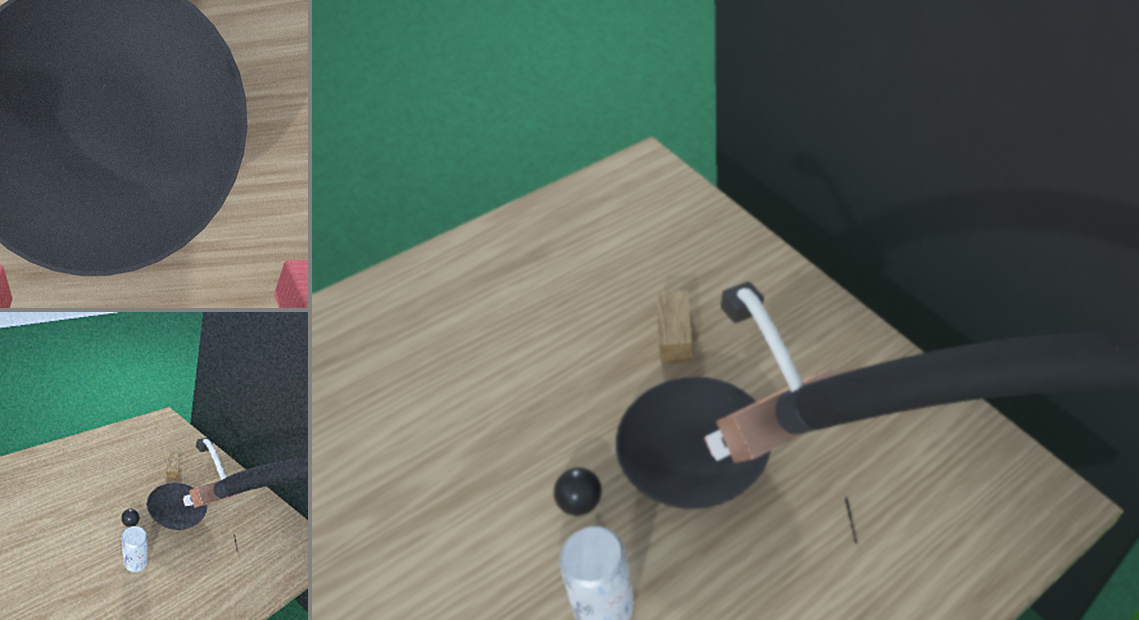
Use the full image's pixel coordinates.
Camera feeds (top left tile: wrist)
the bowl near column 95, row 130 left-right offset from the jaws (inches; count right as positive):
-1.1
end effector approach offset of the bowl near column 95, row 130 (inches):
5.8
